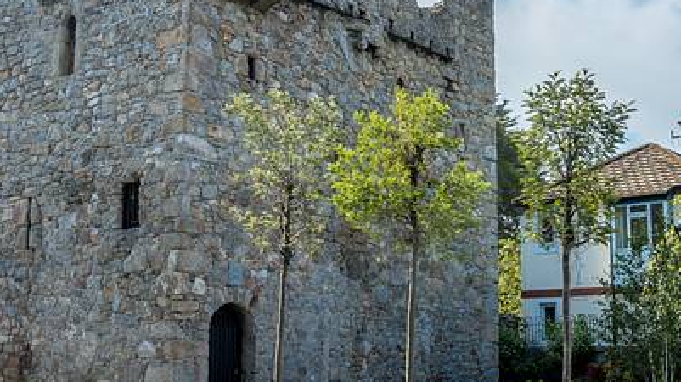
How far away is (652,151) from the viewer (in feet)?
96.6

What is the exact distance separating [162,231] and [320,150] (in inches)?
151

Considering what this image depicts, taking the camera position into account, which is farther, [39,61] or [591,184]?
[39,61]

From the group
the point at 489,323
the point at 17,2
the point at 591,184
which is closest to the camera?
the point at 591,184

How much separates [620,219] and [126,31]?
54.0 ft

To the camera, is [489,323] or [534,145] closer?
[534,145]

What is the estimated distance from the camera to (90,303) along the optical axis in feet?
51.5

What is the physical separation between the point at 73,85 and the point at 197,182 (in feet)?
10.4

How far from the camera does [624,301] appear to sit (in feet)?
66.3

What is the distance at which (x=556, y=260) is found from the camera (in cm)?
3091

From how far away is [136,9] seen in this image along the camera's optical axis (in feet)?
52.2

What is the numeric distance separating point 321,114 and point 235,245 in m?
3.75

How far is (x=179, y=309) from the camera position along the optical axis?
14.7 m

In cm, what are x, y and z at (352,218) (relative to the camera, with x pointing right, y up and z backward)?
(14, -31, -1166)

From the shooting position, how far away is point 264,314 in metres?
15.8

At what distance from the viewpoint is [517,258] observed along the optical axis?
115ft

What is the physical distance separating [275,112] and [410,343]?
152 inches

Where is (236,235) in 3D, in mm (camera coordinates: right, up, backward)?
(-1561, -663, -15528)

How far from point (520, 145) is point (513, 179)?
81.1 feet

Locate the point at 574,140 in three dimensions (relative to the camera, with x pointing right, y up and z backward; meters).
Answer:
(2.55, 0.55, -10.93)

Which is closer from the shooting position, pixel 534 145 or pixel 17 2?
pixel 534 145

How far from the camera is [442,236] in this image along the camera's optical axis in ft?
38.1

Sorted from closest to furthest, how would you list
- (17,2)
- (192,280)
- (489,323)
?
(192,280) → (17,2) → (489,323)
